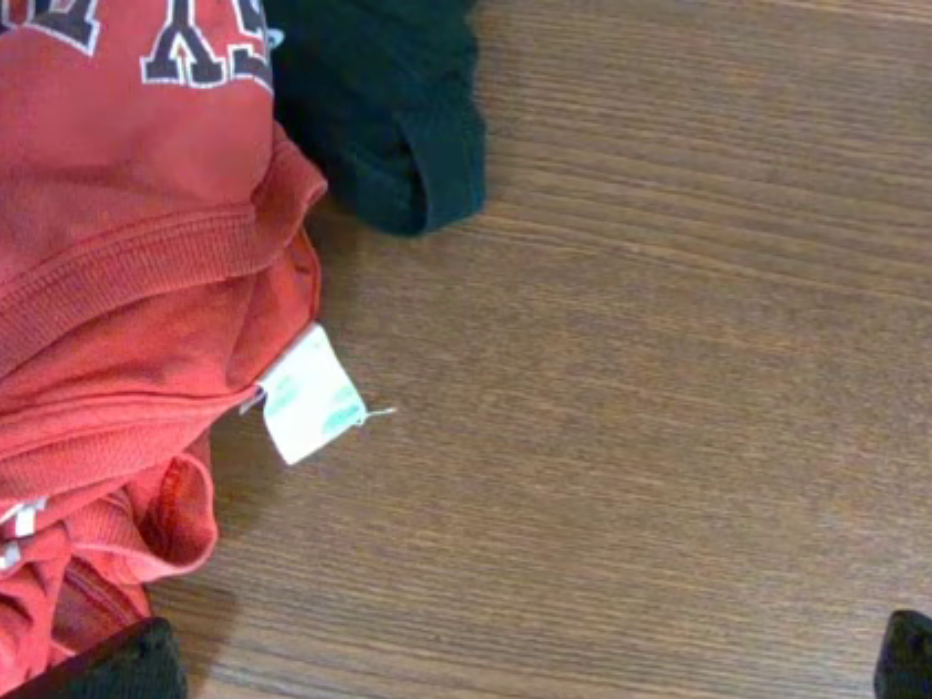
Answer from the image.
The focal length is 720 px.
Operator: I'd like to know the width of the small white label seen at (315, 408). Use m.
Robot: To fit around the small white label seen at (315, 408), the fingers should spread 0.030 meters.
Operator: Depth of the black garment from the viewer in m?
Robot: Along the camera's viewing axis, the black garment is 0.234 meters out.
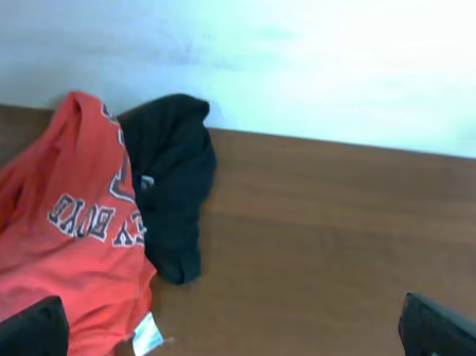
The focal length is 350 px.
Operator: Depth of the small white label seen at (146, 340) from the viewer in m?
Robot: Along the camera's viewing axis, the small white label seen at (146, 340) is 0.373 meters out.
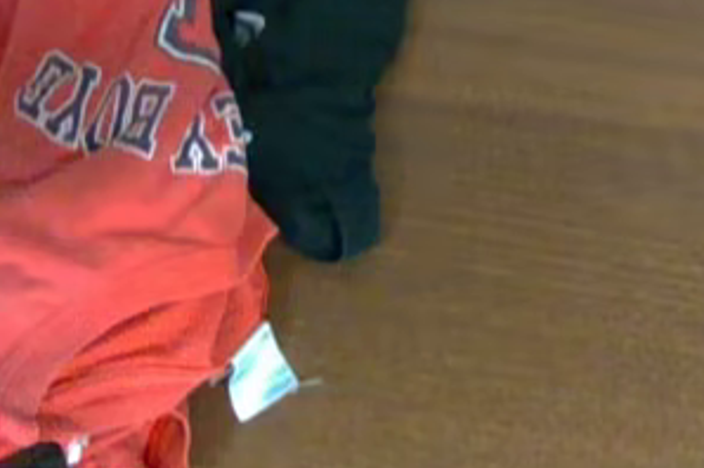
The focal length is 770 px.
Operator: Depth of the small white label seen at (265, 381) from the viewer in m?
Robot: Along the camera's viewing axis, the small white label seen at (265, 381) is 0.371 meters out.
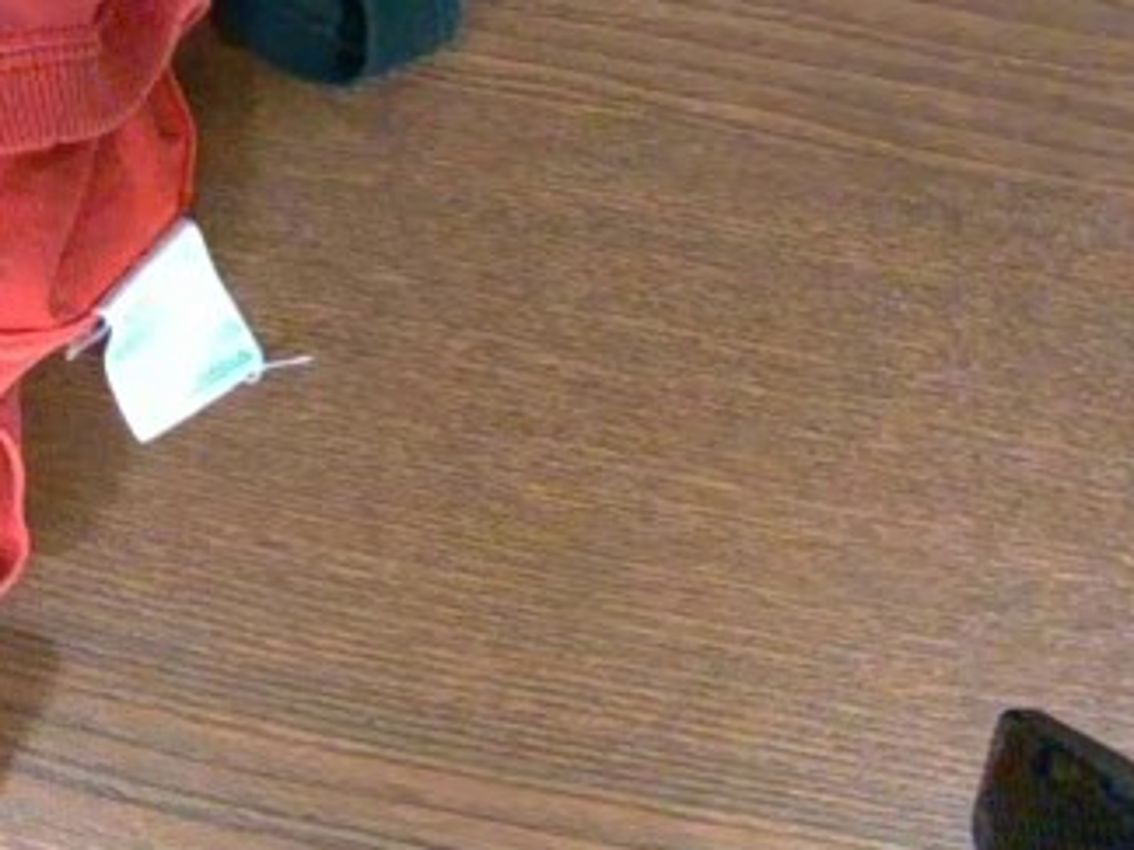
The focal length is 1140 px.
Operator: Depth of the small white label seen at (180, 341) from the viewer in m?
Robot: Along the camera's viewing axis, the small white label seen at (180, 341) is 0.244 meters out.
